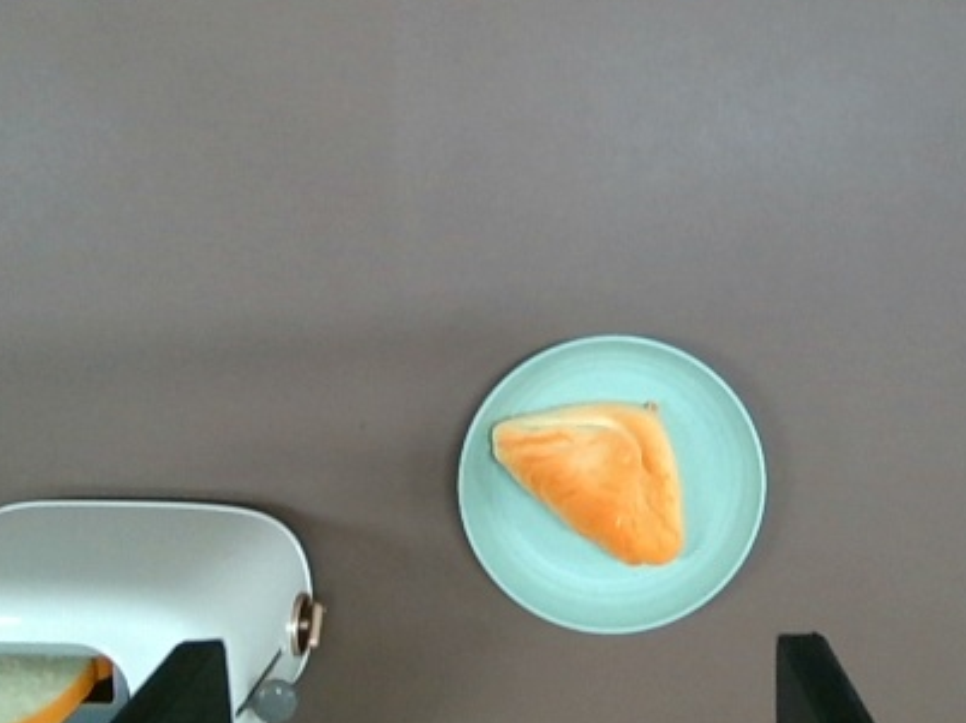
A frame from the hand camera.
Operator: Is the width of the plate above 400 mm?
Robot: No
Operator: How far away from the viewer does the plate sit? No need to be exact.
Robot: From the lens, the plate is about 629 mm away.
